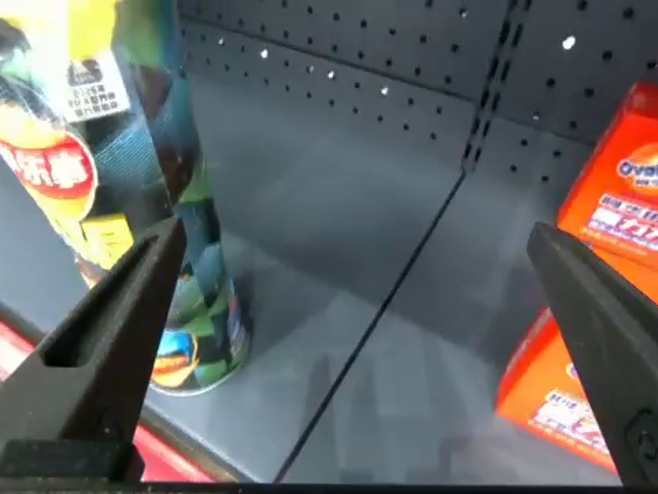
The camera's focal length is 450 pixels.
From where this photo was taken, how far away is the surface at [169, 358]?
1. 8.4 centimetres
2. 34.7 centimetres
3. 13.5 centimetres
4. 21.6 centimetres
4. 21.6 centimetres
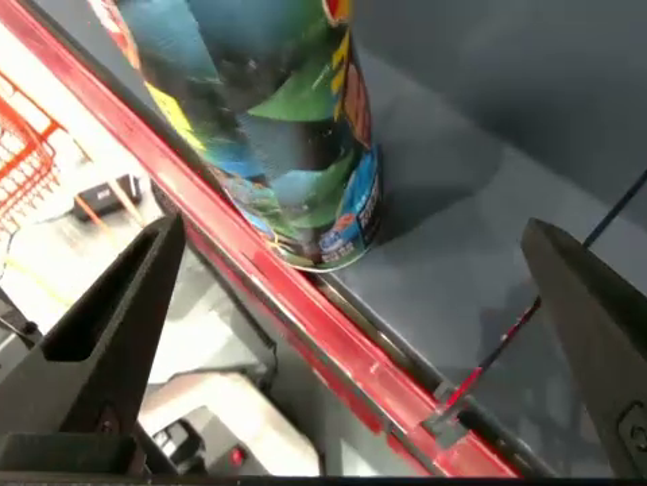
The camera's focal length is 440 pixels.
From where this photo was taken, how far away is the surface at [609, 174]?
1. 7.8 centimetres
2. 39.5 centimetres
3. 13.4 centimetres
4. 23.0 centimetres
4. 23.0 centimetres
